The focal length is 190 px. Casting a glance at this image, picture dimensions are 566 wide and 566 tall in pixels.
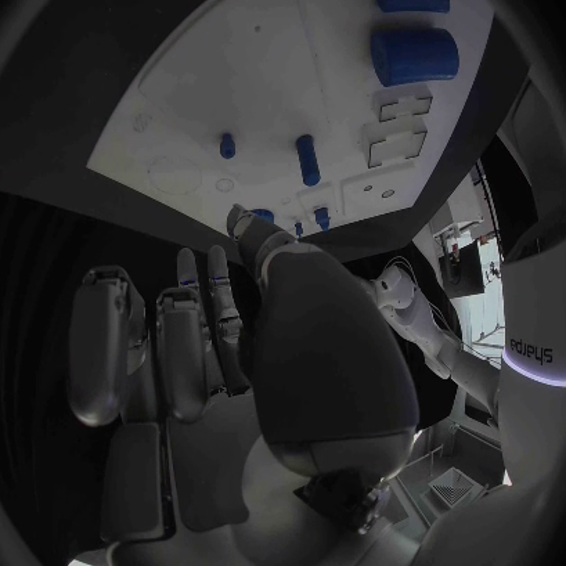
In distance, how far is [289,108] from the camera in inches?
4.87

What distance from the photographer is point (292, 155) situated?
0.174 metres

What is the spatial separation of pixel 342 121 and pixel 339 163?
0.063 m

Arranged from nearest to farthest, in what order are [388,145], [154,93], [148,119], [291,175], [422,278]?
[154,93] → [148,119] → [388,145] → [291,175] → [422,278]

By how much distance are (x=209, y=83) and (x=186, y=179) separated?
0.381 ft

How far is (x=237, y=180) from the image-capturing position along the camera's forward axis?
0.200 m

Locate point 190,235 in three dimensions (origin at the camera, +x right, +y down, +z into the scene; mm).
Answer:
(-175, -73, 320)

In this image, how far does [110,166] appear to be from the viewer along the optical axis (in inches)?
4.83

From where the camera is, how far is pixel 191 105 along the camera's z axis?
0.099m

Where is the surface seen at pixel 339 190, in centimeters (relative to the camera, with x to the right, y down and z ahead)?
(8.8, -11.3, 26.7)

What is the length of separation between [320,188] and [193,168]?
0.173m

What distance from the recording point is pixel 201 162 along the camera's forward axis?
0.554ft

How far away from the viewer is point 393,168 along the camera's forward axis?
221mm

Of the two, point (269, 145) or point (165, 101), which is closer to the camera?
point (165, 101)

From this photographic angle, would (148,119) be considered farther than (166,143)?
No

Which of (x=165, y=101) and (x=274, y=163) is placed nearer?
(x=165, y=101)

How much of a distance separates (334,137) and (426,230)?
1736 mm

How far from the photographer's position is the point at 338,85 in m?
0.117

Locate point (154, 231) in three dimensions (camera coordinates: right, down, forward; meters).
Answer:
(-0.222, -0.073, 0.270)

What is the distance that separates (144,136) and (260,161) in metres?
0.115

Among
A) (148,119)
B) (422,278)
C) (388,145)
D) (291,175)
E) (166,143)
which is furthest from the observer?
(422,278)

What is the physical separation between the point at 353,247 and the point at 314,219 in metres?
0.307

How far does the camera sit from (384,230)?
485 mm
